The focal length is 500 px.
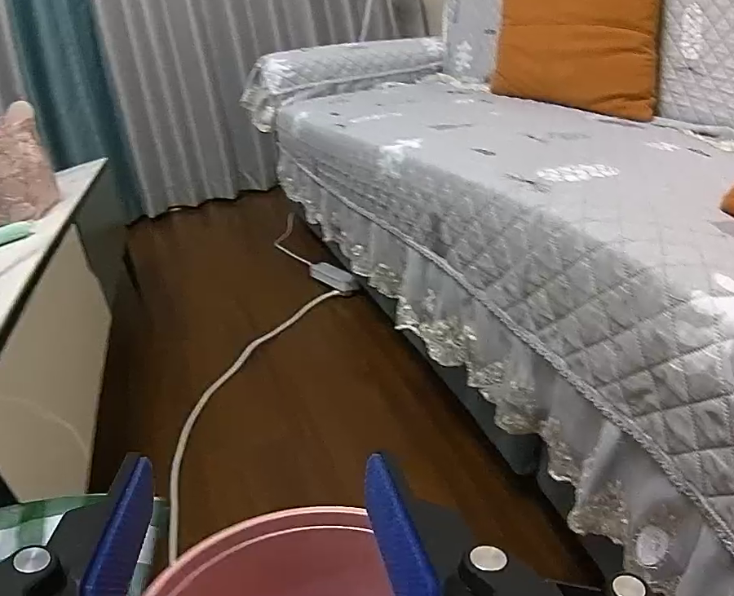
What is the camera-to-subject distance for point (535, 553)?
57.3 centimetres

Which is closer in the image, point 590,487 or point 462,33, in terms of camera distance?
point 590,487

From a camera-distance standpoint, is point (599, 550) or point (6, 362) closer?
point (6, 362)

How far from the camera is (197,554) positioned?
12.17 inches

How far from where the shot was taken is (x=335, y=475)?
28.76 inches

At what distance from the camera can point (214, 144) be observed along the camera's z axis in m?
2.017

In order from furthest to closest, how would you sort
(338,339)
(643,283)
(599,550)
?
(338,339) > (599,550) > (643,283)

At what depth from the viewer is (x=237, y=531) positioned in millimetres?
329

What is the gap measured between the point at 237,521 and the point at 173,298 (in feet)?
2.671

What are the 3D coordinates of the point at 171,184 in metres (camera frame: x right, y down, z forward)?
(-0.827, -0.508, 2.023)

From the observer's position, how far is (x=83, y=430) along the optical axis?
543 millimetres

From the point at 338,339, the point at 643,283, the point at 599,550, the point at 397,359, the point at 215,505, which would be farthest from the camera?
the point at 338,339

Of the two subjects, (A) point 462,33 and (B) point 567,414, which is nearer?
(B) point 567,414

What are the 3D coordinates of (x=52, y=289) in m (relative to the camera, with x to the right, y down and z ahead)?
(-0.397, -0.017, 0.550)

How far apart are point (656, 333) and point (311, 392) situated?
67.3 centimetres

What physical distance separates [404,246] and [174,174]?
1555mm

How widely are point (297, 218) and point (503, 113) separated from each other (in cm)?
97.0

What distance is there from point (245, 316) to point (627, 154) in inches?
35.91

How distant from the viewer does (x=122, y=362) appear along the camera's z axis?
41.10 inches

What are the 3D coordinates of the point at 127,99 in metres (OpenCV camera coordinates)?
(-0.937, -0.849, 1.780)

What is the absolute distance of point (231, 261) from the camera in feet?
4.944

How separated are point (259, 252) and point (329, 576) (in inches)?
50.14

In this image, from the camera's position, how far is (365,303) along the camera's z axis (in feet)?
3.881
